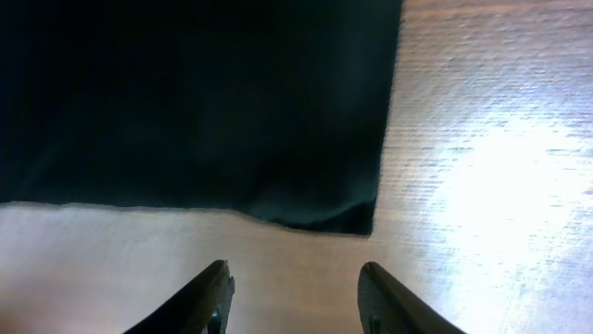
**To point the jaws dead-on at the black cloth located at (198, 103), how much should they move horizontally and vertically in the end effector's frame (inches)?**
left: 1.4 in / up: 1.8 in

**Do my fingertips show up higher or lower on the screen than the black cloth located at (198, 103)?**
lower

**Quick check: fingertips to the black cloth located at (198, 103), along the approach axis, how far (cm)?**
~4.0 cm

